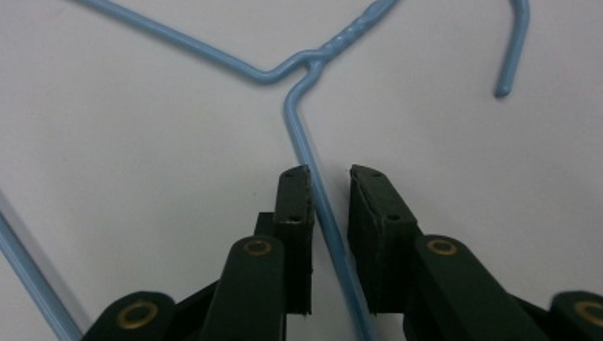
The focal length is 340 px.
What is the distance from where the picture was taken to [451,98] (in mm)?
117

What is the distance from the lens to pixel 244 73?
0.120 metres

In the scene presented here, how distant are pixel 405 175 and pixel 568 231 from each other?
54 millimetres

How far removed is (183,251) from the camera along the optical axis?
10.6 cm

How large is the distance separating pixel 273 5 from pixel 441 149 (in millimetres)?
81

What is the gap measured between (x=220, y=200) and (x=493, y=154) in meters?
0.092

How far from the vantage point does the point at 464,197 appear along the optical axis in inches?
4.29

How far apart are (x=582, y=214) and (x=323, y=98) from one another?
0.302ft

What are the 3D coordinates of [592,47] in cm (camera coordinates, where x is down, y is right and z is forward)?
(-4.4, 10.5, 12.1)

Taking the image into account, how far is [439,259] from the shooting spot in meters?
0.063

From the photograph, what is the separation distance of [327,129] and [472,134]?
0.049 m

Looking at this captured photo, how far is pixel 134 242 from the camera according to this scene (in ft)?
0.350

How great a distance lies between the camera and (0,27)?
0.126 meters

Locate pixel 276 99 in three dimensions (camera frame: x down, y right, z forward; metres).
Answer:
(-0.025, -0.009, 0.118)

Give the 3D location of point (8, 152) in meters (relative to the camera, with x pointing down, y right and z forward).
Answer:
(-0.006, -0.100, 0.114)

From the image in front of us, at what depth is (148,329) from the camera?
0.165ft

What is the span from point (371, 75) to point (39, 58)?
0.121 m

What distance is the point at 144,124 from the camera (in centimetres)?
11.6
